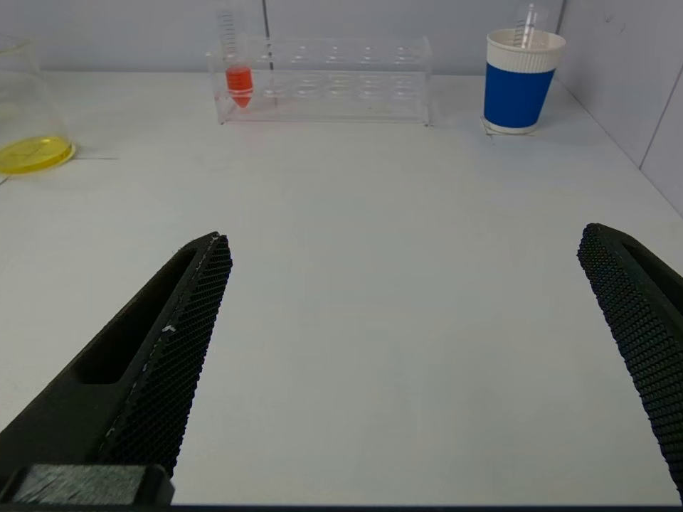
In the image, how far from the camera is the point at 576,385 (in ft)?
0.804

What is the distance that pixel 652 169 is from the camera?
1.338 feet

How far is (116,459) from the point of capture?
71 millimetres

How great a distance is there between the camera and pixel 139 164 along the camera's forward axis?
0.458m

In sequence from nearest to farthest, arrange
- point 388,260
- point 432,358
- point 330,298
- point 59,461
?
point 59,461 → point 432,358 → point 330,298 → point 388,260

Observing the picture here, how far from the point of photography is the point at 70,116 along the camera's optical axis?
1.832 ft

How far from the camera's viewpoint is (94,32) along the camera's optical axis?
660mm

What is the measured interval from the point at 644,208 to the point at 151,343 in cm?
41.6

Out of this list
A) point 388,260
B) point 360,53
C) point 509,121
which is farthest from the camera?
point 360,53

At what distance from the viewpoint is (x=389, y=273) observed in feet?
1.061

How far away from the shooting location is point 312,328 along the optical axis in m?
0.285

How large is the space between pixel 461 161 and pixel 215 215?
237 millimetres

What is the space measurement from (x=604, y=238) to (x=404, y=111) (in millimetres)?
445

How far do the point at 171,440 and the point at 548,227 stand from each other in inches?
13.42

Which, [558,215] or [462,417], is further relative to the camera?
[558,215]

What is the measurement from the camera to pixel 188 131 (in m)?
0.515

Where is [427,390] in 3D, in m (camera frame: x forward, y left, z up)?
(0.247, -0.047, -0.073)

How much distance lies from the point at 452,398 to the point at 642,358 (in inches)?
6.35

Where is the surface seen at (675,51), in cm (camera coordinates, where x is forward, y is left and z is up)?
(37.6, -28.4, 17.4)

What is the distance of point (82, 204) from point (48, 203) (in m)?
0.030

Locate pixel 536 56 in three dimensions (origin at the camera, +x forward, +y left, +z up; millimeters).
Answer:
(432, -187, 190)

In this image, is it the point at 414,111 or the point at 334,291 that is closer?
the point at 334,291

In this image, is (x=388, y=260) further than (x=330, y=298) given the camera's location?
Yes
